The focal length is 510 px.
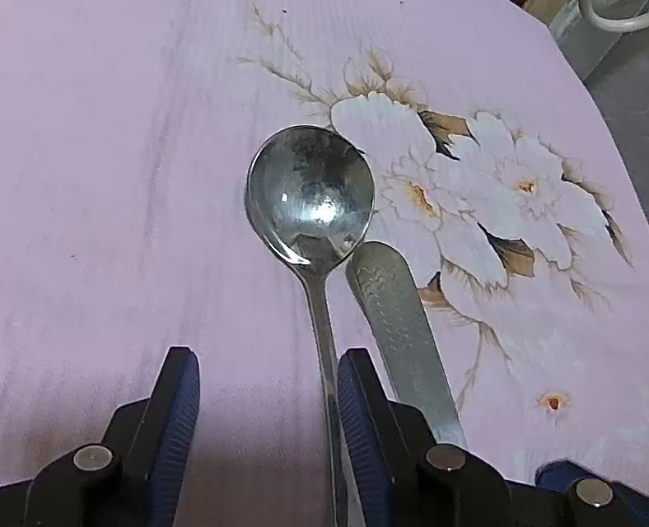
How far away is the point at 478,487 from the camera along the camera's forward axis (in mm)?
75

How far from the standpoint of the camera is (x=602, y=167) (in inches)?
10.93

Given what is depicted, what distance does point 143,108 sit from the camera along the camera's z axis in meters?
0.164

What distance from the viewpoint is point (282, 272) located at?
0.500 feet

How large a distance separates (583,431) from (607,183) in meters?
0.171

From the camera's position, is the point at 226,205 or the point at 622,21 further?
the point at 622,21

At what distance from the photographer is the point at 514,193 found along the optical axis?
22.5cm

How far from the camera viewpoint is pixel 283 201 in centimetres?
15.4

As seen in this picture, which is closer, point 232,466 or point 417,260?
point 232,466

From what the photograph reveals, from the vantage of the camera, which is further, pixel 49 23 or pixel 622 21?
pixel 622 21

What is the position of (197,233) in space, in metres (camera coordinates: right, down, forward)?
(-0.038, -0.009, 0.148)

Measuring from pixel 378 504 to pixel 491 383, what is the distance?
9.3 centimetres

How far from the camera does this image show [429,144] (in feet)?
0.717

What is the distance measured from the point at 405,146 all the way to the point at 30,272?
0.507 ft

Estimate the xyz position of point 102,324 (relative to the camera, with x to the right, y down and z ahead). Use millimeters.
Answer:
(-57, 16, 122)

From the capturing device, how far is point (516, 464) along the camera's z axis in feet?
0.477

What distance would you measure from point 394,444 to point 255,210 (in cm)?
9.1

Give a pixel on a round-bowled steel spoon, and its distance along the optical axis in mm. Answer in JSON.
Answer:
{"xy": [311, 196], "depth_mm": 155}
